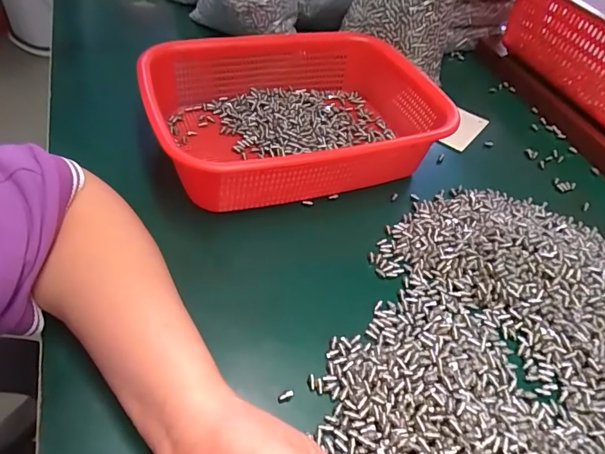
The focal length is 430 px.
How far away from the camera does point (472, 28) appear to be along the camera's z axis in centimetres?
67.1

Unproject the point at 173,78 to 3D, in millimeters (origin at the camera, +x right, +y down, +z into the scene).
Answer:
(-146, -167, 480)

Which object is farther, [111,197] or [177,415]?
[111,197]

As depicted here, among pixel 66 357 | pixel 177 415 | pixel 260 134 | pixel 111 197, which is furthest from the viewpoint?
pixel 260 134

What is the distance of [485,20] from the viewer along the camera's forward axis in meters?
0.666

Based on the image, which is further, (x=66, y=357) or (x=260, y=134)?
(x=260, y=134)

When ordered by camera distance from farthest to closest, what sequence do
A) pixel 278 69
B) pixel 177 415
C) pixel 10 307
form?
pixel 278 69 > pixel 10 307 > pixel 177 415

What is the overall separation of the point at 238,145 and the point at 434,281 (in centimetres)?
24.1

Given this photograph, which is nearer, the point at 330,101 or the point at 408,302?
the point at 408,302

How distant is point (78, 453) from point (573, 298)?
37.6 centimetres

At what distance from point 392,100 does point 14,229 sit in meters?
0.456

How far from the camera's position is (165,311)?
25.7 cm

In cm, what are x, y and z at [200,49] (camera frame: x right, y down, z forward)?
(-11.4, -19.6, 47.4)

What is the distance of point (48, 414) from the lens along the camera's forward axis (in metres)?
0.264

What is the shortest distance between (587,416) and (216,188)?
31.5 centimetres

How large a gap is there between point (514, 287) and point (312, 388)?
0.194 metres

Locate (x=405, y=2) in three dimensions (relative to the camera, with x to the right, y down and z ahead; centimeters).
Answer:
(12.8, -28.0, 54.8)

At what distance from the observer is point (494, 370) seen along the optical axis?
1.055 feet

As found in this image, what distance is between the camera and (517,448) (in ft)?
0.926

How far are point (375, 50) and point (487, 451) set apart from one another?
0.432m

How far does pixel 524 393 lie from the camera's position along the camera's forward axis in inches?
12.45

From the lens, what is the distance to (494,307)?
1.190 ft

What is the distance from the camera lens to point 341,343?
320 millimetres
